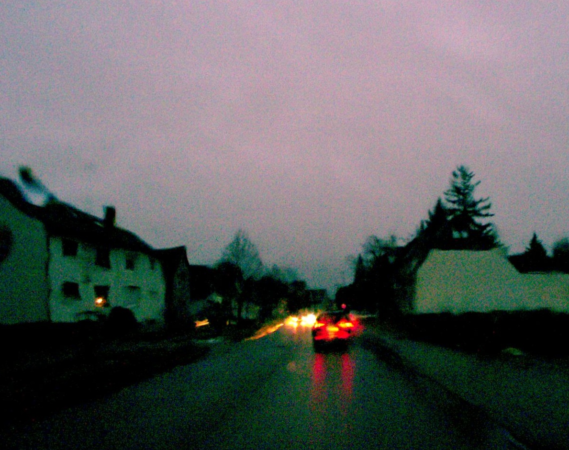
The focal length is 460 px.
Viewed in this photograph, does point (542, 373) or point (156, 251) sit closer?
point (542, 373)

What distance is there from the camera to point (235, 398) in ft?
26.7

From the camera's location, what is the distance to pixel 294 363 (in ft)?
45.6

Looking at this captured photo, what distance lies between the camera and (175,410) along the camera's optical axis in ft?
24.6

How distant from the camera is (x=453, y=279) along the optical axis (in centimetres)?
4038

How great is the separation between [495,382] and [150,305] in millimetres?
37602

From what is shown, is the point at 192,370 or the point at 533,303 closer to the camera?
the point at 192,370

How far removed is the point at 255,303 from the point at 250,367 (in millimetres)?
62239

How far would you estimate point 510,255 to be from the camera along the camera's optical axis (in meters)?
41.2

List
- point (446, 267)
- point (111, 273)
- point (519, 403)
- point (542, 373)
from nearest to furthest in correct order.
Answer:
point (519, 403), point (542, 373), point (111, 273), point (446, 267)

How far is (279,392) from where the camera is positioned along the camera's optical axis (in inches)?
342

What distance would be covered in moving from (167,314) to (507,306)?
101 feet

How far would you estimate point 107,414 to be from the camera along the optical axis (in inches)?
297

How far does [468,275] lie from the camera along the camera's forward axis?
4020cm

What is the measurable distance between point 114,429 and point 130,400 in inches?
98.8

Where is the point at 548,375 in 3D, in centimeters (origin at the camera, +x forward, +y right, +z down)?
(857, 538, 296)

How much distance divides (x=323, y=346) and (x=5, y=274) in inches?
855

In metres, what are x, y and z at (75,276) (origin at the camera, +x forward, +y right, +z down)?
(33.01, -13.83, 3.61)

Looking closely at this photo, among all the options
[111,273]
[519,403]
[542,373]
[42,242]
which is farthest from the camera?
[111,273]

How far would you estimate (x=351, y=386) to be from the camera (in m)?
9.32

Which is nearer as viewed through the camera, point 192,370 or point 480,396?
point 480,396

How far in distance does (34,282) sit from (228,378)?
76.7ft

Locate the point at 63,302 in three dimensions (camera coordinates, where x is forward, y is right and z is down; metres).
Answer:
(31.34, -14.04, 5.04)
